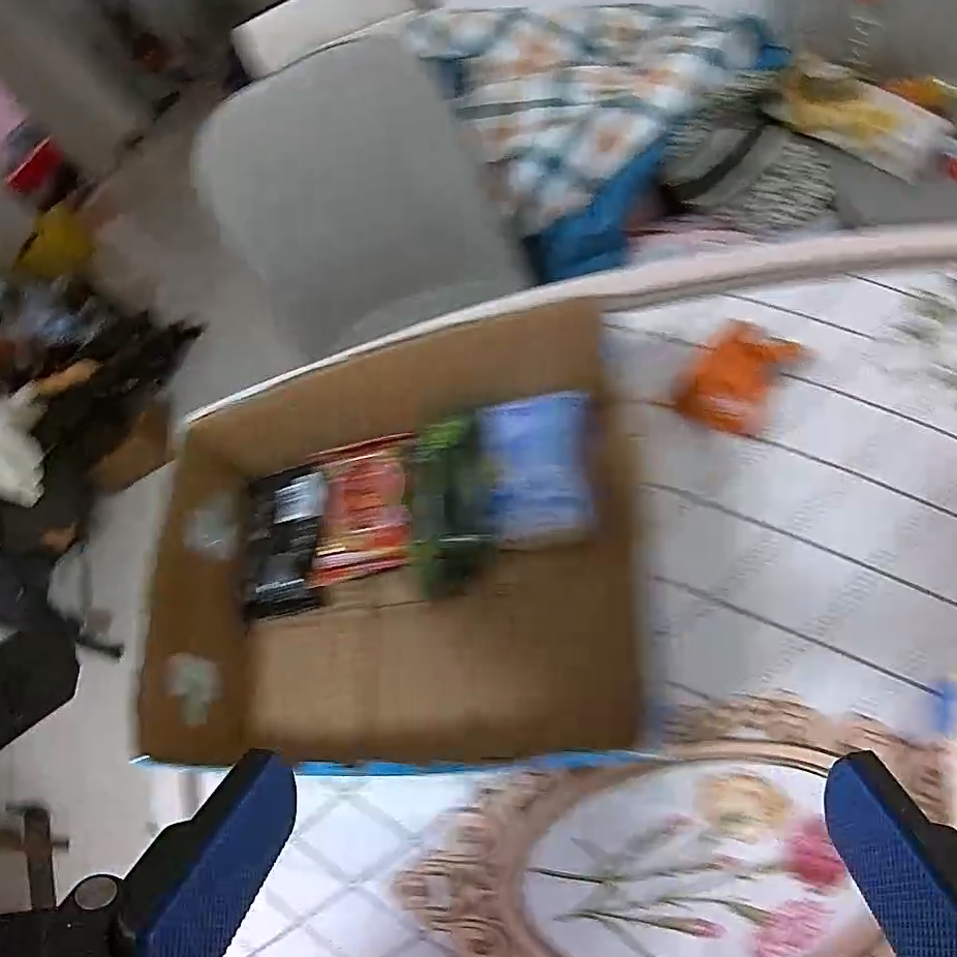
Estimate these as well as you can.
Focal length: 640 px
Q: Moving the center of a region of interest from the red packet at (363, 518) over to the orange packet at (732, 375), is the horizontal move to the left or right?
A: Right.
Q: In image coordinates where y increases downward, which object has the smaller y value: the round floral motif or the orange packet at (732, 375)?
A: The orange packet.
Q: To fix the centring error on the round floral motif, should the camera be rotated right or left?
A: Right.
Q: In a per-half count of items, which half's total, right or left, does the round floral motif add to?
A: Right.
